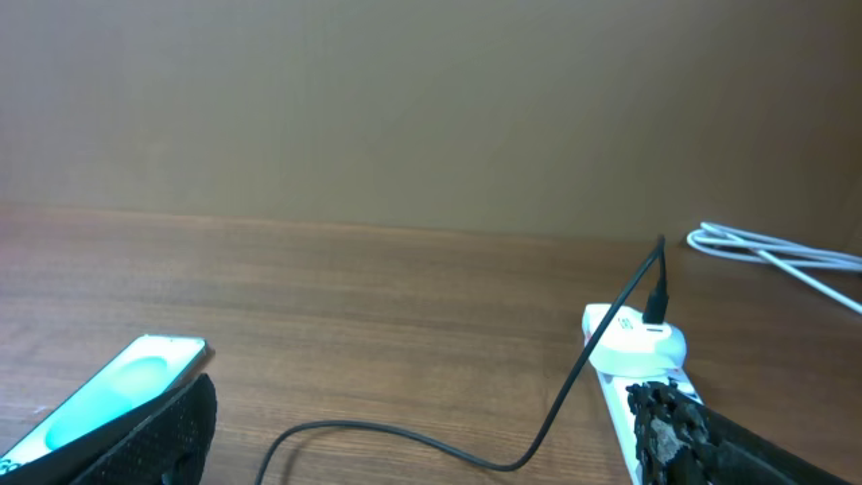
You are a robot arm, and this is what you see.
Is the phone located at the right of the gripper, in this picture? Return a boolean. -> False
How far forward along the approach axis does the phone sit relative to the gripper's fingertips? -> About 207 millimeters.
